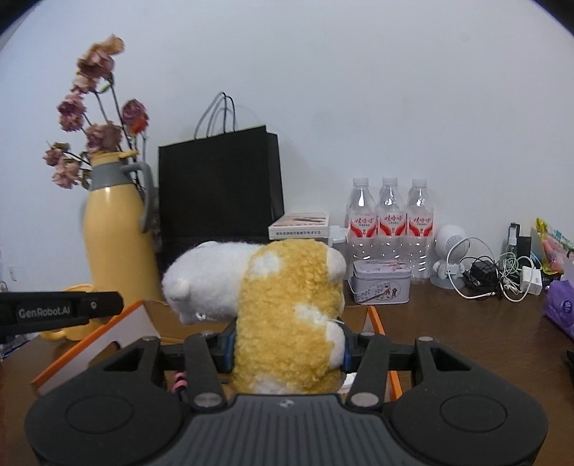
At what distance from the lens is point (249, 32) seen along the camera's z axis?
462mm

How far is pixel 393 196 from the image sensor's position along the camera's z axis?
505 mm

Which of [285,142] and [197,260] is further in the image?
[285,142]

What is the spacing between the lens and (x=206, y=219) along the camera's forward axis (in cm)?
49.6

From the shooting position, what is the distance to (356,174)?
529mm

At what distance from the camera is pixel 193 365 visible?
0.236 feet

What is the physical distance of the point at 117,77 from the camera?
532 mm

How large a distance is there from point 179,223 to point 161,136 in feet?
0.86

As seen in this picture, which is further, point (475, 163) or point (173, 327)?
point (475, 163)

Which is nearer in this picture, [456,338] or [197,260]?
[197,260]

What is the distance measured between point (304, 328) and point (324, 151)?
50.0cm

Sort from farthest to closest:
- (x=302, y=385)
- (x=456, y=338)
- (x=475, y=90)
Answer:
(x=475, y=90) → (x=456, y=338) → (x=302, y=385)

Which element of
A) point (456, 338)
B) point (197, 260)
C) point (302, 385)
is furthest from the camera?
point (456, 338)

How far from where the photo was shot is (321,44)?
45.2 centimetres

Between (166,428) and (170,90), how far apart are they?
725 millimetres

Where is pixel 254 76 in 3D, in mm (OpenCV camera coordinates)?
(-75, -412, 498)

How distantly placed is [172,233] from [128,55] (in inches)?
23.50

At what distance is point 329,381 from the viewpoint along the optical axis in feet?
0.32

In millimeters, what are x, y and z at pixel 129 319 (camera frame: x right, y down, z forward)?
(-219, 85, 316)

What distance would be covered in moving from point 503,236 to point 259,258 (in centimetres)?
65.9

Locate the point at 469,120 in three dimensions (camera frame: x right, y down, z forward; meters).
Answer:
(0.415, -0.314, 0.441)

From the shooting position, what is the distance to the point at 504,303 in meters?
0.39

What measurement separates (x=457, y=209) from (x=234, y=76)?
594 millimetres
